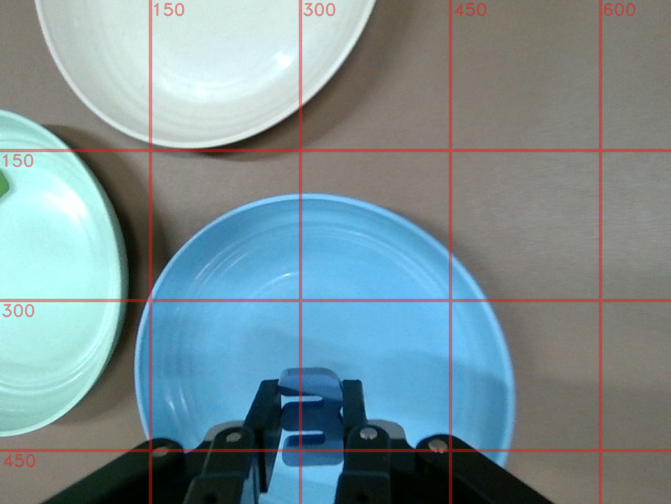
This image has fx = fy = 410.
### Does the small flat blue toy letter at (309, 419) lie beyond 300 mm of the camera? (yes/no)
no

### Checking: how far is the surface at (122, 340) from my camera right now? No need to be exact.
258 mm

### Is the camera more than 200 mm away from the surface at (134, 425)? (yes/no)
yes

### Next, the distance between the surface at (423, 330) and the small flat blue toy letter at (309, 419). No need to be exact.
94 mm

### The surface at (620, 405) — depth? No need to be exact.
201 mm

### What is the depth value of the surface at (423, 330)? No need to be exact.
212 mm

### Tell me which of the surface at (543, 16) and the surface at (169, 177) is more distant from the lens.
the surface at (169, 177)

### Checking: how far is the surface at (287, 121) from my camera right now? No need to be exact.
229 mm

